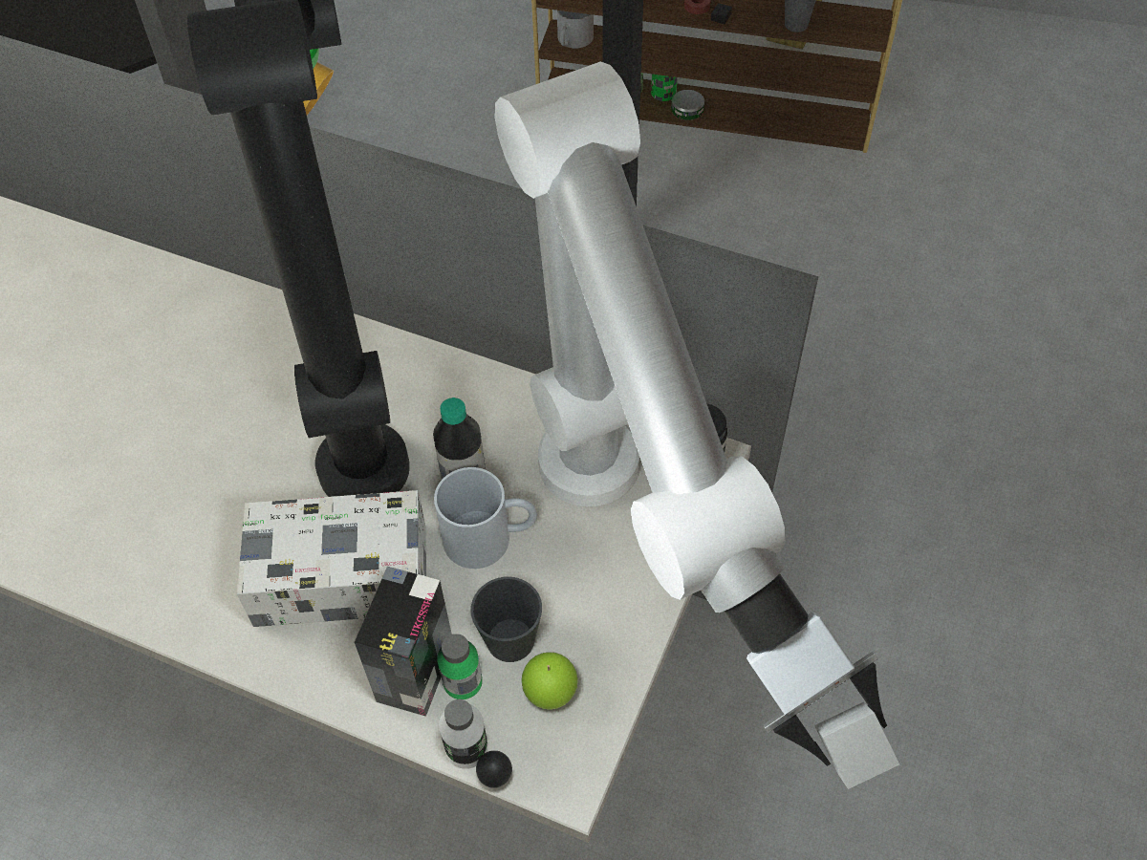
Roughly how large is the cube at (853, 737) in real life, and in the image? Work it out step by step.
Real size: about 6.1 cm
Opposite edges: (841, 713), (872, 776)
Apparent size = sqrt((872 - 841)^2 + (776 - 713)^2) = 70 px
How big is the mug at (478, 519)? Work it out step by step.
Real size: about 11.5 cm
Opposite edges: (440, 482), (507, 547)
Apparent size = sqrt((507 - 440)^2 + (547 - 482)^2) = 93 px
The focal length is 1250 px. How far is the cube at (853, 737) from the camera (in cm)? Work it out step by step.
Distance = focal length * real size / apparent size = 1250 * 6.1 / 70 = 108.9 cm
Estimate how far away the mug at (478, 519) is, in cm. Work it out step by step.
Distance = focal length * real size / apparent size = 1250 * 11.5 / 93 = 154.6 cm
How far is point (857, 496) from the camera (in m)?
2.574
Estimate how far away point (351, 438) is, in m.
1.505
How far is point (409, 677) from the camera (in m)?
1.350
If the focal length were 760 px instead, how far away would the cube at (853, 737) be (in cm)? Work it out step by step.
Distance = focal length * real size / apparent size = 760 * 6.1 / 70 = 66.2 cm
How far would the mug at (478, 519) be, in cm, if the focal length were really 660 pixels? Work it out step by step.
Distance = focal length * real size / apparent size = 660 * 11.5 / 93 = 81.6 cm
